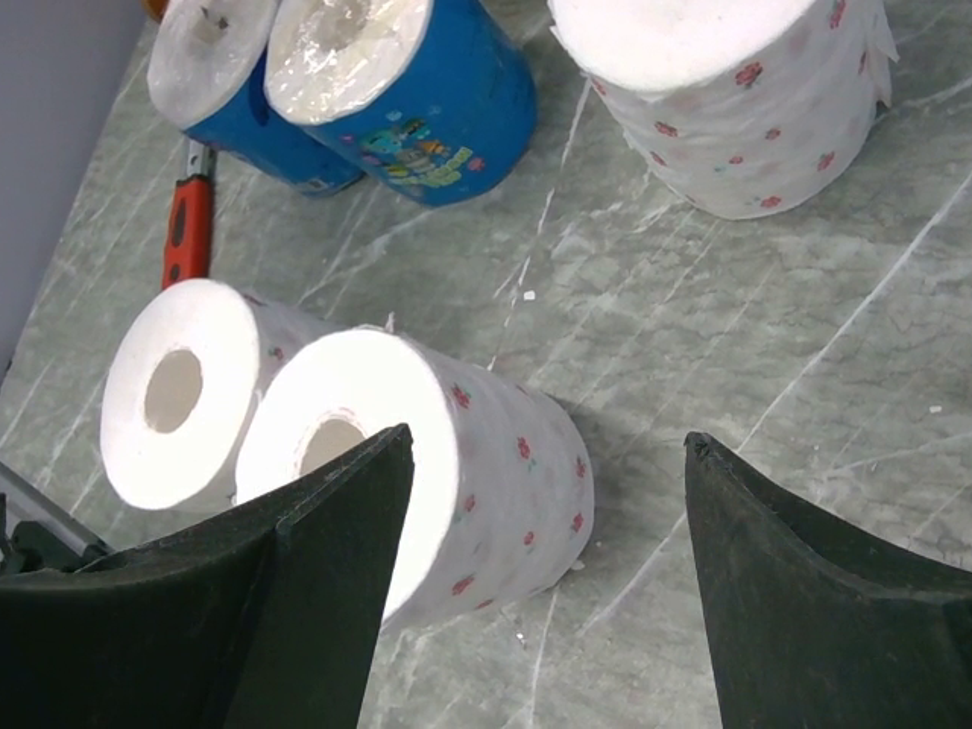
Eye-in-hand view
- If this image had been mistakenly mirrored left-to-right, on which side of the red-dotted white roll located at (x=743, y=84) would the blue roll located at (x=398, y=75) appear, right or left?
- Right
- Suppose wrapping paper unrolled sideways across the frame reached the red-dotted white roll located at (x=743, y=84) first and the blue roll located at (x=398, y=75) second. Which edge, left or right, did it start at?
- Right
